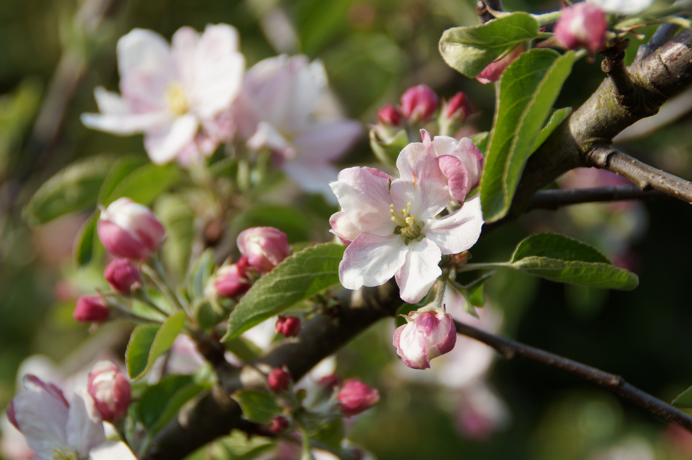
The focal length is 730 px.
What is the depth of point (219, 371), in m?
0.188
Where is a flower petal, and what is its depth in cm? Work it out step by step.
Position in the image: (84, 423)
Endpoints: (81, 386), (86, 456)
Size in the image = sqrt((86 - 81)**2 + (456 - 386)**2) = 70 px
True size ~ 1.6 cm
Distance from the camera = focal length * true size / size in the image = 730 * 1.6 / 70 = 16.7 cm
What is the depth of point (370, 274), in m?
0.151
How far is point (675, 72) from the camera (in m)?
0.144
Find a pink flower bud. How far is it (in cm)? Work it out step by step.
Position in the image: (129, 230)
Endpoints: (101, 215), (160, 245)
Size in the image = sqrt((160 - 101)**2 + (245 - 215)**2) = 66 px
True size ~ 1.7 cm
Distance from the camera = focal length * true size / size in the image = 730 * 1.7 / 66 = 18.8 cm
